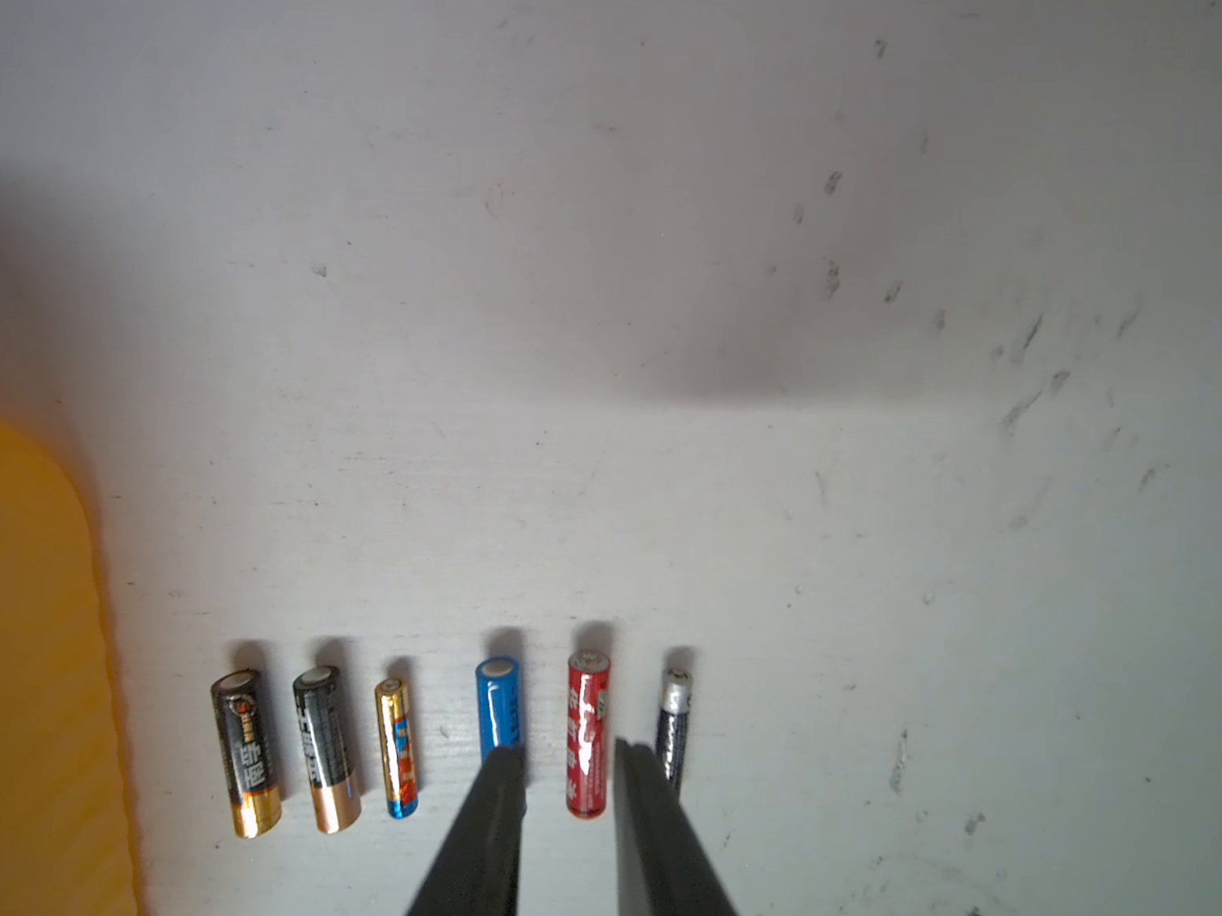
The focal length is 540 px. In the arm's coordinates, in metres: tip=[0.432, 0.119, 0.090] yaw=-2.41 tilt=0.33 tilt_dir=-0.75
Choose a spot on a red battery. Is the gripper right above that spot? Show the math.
Red battery: at (587, 705)
Going straight down, the gripper lands at: (570, 607)
Offset right in the image ≈ 0.006 m
Offset up in the image ≈ -0.024 m
Image right, in the arm's axes = (cos(yaw), sin(yaw)) = (cos(-2.41), sin(-2.41)) = (-0.744, -0.668)
Image up, in the arm's axes = (-sin(yaw), cos(yaw)) = (0.668, -0.744)
Move = offset right × image right + offset up × image up = 0.006 × (-0.744, -0.668) + (-0.024) × (0.668, -0.744) = (-0.020, 0.014) m
New position = tip + move = (0.432, 0.119) + (-0.020, 0.014) = (0.412, 0.133) m
Distance to move = √((-0.020)² + 0.014²) = 0.024 m
Lined up (within 0.02 m)? 0.024 ≥ 0.02, so no
